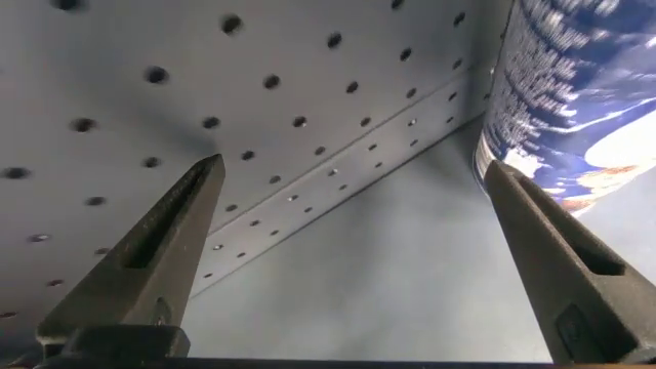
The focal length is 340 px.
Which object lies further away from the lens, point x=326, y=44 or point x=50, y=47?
point x=326, y=44
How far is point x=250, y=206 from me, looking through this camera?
16.5 cm
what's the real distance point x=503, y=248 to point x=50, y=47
20.3 cm
